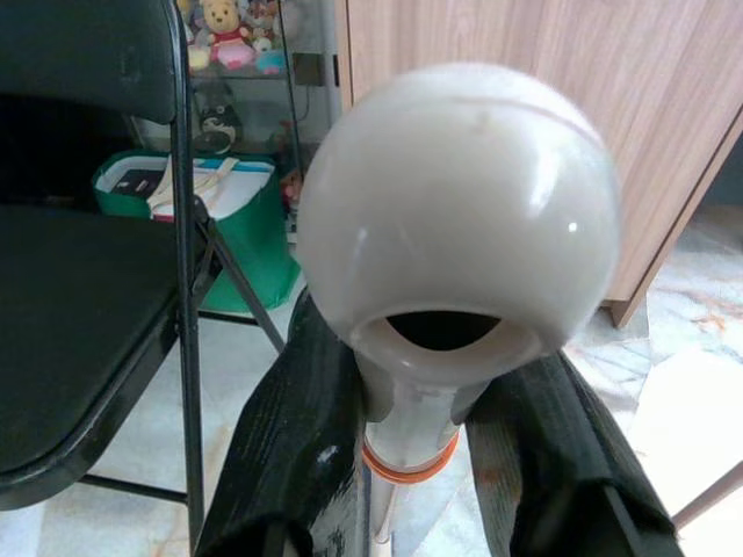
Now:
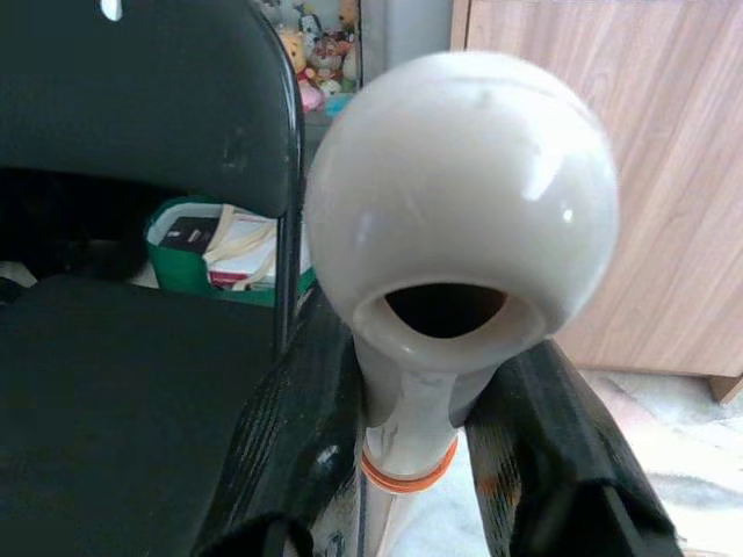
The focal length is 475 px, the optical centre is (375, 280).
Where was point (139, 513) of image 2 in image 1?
[61, 366]
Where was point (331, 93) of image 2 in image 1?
[263, 50]
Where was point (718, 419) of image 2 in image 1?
[615, 340]
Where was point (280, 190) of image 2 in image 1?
[168, 99]
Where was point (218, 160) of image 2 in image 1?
[118, 75]
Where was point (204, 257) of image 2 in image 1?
[148, 201]
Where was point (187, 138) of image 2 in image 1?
[91, 57]
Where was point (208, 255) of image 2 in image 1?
[152, 200]
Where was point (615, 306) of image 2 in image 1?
hidden
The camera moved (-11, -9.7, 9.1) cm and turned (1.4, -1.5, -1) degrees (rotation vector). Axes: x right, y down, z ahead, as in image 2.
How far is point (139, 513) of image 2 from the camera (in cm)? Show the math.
In image 1: (61, 366)
Lens distortion: small
Corrected for the turn = (61, 366) rotated by (-1.4, 1.5, 1) degrees = (76, 371)
Shift in y = 371 - 513 = -142 px
Pixels from centre = 371 - 280 = 91 px
Depth = (focal length · move down - pixels from centre · move ahead) / shift = (475 · (-9.7) - 91 · 9.1) / (-142) = (-4607.5 - 828.1) / (-142) = -5435.6 / (-142) = 38.3 cm
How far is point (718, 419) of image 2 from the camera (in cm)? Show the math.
In image 1: (615, 340)
Lens distortion: small
Corrected for the turn = (615, 340) rotated by (-1.4, 1.5, 1) degrees = (630, 357)
Shift in x = 630 - 718 = -88 px
Pixels from centre = 630 - 375 = 255 px
Depth = (focal length · move right - pixels from centre · move ahead) / shift = (475 · (-11) - 255 · 9.1) / (-88) = (-5225 - 2320.5) / (-88) = -7545.5 / (-88) = 85.7 cm
